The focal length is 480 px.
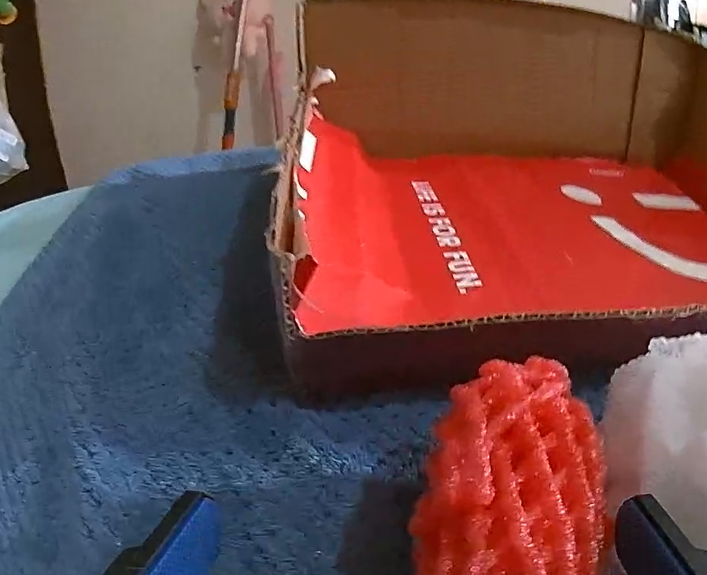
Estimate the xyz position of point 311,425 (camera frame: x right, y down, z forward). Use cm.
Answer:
(-1.6, 4.9, 16.7)

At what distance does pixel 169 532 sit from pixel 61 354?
6.48 inches

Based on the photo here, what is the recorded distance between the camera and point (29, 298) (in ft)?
0.858

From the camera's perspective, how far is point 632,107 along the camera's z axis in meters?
0.361

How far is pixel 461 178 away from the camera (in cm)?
34.8

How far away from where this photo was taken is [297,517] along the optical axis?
136 mm

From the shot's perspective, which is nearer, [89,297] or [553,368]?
[553,368]

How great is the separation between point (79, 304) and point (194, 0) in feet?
4.035

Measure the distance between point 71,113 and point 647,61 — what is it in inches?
60.44

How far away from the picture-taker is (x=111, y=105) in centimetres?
127.7

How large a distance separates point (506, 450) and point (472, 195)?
0.249m

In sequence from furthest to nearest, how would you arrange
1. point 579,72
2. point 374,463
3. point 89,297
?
point 579,72, point 89,297, point 374,463

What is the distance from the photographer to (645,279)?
23.2cm

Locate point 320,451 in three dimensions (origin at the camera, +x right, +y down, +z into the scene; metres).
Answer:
(-0.012, 0.055, 0.157)

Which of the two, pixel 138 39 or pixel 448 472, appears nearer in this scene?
pixel 448 472

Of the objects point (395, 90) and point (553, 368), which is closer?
point (553, 368)

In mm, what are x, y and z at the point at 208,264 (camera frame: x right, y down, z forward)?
(-82, -14, 263)

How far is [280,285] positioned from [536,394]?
8.2 cm

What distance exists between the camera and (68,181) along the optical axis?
1406 mm

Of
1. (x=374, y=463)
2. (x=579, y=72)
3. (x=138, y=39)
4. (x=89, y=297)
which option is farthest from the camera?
(x=138, y=39)

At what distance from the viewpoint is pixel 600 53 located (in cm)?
33.6

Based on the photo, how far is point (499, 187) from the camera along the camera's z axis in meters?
0.332

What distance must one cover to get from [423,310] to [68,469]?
165 mm
